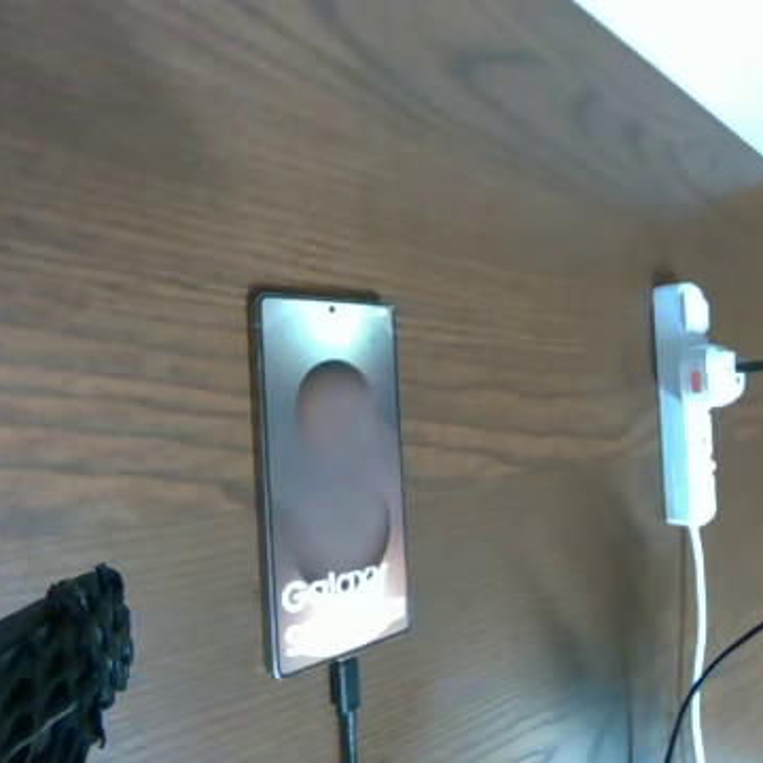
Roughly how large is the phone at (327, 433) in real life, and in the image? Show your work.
True span ≈ 16.0 cm
Edge pixels: (322, 297), (337, 655)
Span in the image = √((337 - 322)² + (655 - 297)²) = 358 px
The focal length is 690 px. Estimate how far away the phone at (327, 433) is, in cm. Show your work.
Depth = focal length · true span / span in the image = 690 · 16.0 / 358 = 30.8 cm
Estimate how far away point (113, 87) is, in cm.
25.6
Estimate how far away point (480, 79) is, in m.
0.427
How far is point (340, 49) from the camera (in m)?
0.342
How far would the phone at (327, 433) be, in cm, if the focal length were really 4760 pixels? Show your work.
Depth = focal length · true span / span in the image = 4760 · 16.0 / 358 = 212.7 cm
